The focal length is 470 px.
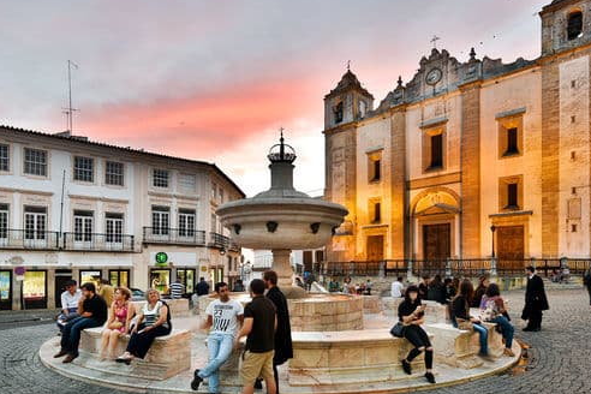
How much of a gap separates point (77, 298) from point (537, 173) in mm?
29386

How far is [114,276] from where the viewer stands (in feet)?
88.9

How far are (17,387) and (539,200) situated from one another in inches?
1210

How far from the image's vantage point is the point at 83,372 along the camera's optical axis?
675 centimetres

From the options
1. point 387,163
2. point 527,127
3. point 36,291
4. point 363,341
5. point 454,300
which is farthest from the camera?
point 387,163

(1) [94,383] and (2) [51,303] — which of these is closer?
(1) [94,383]

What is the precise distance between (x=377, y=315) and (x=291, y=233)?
17.3ft

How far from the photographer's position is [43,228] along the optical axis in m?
24.8

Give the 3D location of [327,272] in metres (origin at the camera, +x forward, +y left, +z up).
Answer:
(38.36, -2.58, -6.12)

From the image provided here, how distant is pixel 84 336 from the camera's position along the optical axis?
7449 millimetres

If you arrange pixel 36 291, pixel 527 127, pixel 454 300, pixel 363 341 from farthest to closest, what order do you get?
pixel 527 127 → pixel 36 291 → pixel 454 300 → pixel 363 341

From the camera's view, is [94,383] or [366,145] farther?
[366,145]

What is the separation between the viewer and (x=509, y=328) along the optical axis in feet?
26.3

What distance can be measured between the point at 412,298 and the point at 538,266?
24428mm

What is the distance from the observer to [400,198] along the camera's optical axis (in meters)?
37.5

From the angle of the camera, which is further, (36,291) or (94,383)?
(36,291)

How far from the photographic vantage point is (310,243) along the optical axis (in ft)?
33.3

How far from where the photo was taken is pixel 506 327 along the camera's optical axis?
26.4ft

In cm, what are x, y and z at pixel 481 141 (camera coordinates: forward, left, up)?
(3351, -1315, 398)

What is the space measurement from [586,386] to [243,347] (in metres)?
4.62

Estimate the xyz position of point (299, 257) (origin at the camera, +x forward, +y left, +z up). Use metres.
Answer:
(55.55, -0.47, -7.19)

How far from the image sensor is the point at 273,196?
10132 millimetres

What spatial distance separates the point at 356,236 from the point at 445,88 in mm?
13918
